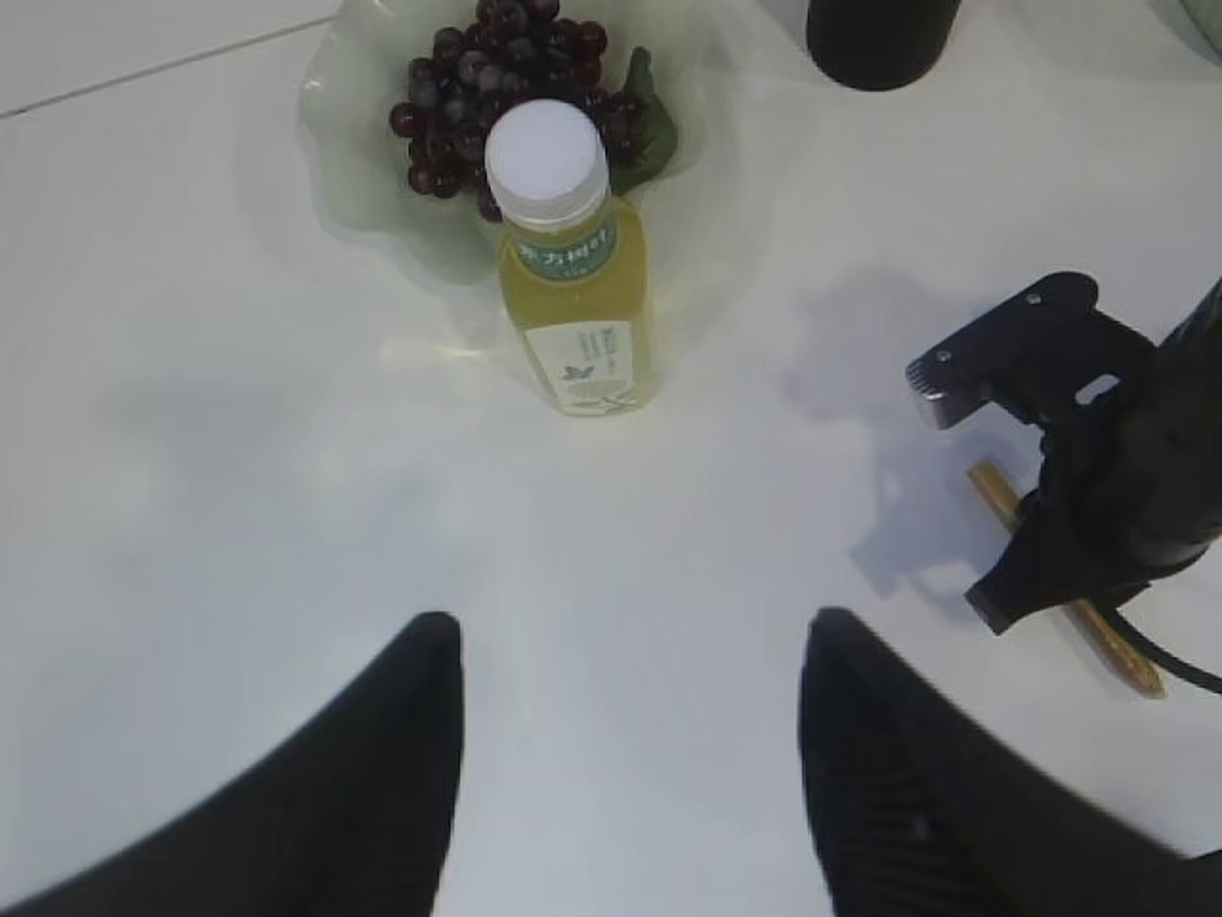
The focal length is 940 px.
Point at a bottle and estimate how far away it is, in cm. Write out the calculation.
Position in the image: (575, 262)
Endpoints: (498, 267), (646, 248)
Apparent size = √((646 − 498)² + (267 − 248)²) = 149 px
True size ≈ 5.9 cm
Distance = focal length × true size ÷ apparent size = 940 × 5.9 ÷ 149 = 37.2 cm
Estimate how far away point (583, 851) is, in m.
0.436
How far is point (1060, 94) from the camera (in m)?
0.528
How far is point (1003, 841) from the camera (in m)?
0.071
